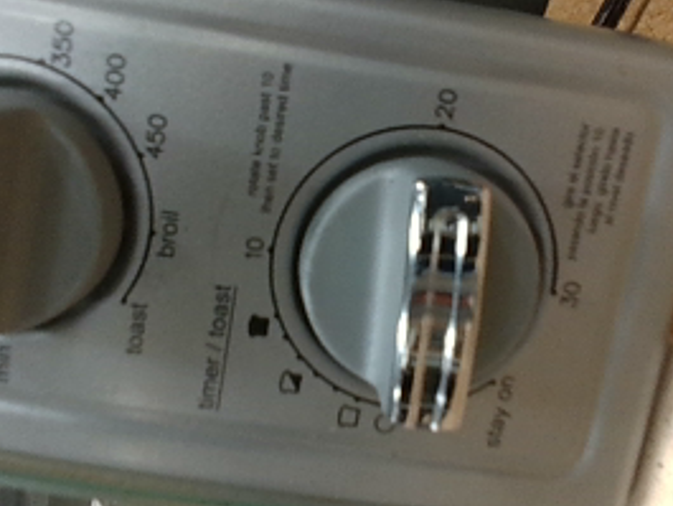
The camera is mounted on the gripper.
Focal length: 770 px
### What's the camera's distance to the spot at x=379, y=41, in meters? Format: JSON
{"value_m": 0.110}

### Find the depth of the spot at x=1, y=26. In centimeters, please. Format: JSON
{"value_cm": 10.8}

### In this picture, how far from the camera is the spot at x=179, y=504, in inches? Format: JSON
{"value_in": 5.0}

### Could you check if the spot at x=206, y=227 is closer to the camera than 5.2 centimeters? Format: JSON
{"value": false}

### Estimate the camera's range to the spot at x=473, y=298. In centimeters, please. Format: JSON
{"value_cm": 9.7}

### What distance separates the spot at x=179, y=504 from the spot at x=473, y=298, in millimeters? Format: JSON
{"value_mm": 62}

